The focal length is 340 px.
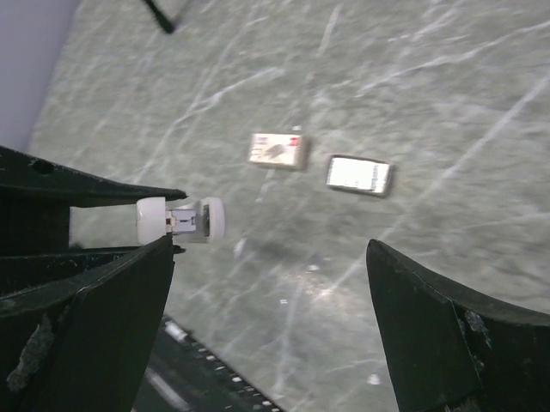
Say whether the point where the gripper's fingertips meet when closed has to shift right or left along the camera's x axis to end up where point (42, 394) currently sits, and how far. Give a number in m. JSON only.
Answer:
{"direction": "left", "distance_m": 0.045}

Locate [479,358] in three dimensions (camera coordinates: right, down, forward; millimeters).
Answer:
(38, 29, 64)

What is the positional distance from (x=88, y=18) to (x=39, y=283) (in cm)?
58.0

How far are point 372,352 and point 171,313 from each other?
233 mm

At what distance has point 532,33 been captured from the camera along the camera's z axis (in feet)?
0.861

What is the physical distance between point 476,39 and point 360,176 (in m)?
0.149

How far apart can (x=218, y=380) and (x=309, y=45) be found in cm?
36.5

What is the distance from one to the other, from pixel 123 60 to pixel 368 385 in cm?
53.4

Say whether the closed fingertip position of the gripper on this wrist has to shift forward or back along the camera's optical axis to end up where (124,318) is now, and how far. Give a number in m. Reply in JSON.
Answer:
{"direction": "back", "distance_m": 0.047}

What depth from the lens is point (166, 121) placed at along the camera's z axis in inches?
17.45

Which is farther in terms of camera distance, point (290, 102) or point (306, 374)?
point (290, 102)

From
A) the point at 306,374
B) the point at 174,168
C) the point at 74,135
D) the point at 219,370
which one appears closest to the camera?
the point at 306,374

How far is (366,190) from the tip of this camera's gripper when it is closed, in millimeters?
172

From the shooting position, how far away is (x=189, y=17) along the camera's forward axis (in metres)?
0.450

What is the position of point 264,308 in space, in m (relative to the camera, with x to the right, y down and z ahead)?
(-0.017, 0.105, 0.339)

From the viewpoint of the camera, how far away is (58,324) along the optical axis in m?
0.073

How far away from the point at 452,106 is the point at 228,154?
23.1 centimetres

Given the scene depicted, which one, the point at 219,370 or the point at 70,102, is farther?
the point at 70,102

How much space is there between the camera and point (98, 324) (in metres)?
0.089

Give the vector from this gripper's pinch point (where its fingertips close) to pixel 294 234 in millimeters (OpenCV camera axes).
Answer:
(18, 12, 185)

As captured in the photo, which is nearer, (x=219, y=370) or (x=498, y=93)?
(x=498, y=93)

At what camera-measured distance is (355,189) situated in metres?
0.305

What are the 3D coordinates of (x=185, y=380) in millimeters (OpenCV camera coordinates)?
(-106, 195, 369)

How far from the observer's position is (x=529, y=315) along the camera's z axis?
6.9cm

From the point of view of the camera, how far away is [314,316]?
12.33 inches

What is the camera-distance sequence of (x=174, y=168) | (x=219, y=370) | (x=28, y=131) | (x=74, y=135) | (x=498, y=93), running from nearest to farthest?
(x=498, y=93) → (x=219, y=370) → (x=174, y=168) → (x=74, y=135) → (x=28, y=131)

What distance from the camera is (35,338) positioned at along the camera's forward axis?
6.6 cm
